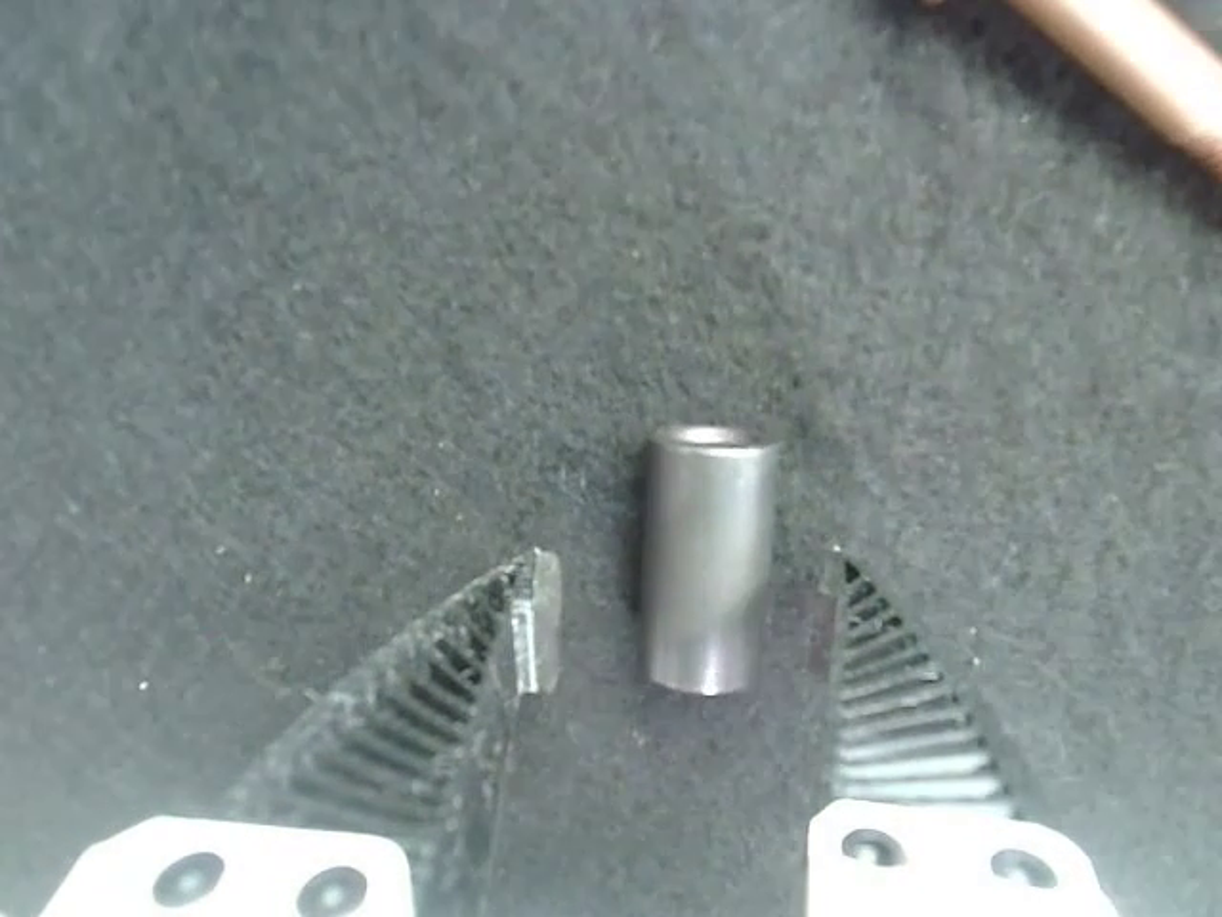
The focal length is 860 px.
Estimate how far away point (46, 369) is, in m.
0.149
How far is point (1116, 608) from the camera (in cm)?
14.0
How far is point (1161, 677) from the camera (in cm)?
14.1
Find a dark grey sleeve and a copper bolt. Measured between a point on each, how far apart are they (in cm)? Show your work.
Dark grey sleeve: at (707, 558), depth ~ 12.8 cm
Copper bolt: at (1146, 46), depth ~ 11.9 cm
Offset across the image ~ 9.3 cm
Depth offset = 12.8 - 11.9 = 0.9 cm
Distance = sqrt(offset across the image**2 + depth offset**2) = sqrt(9.3**2 + 0.9**2) = 9.3 cm
